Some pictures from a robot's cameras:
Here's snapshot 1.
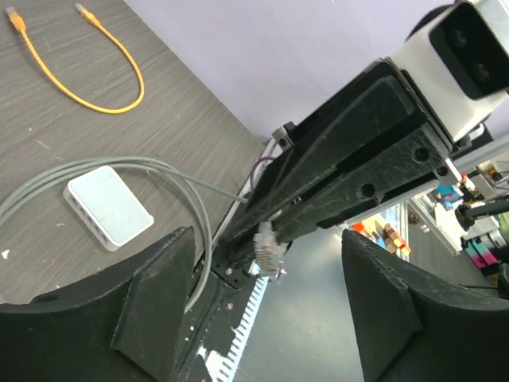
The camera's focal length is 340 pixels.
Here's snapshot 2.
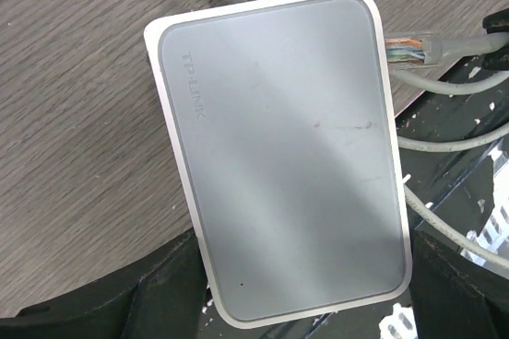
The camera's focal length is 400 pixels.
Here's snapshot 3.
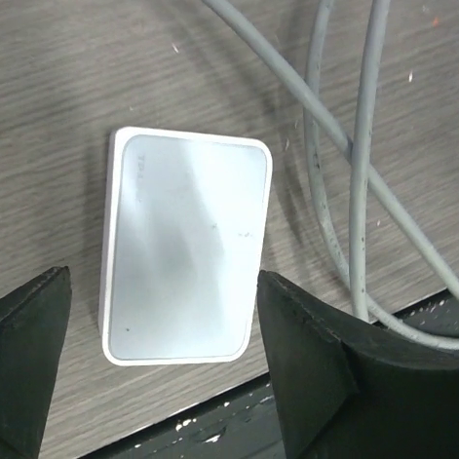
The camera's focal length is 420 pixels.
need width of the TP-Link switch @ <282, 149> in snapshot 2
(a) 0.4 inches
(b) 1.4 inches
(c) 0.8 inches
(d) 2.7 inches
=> d
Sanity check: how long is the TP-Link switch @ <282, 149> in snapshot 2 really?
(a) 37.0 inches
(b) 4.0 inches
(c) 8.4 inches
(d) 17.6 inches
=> b
